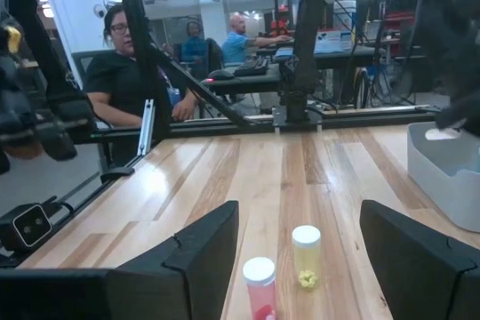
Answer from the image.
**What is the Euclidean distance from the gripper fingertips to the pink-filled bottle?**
146 mm

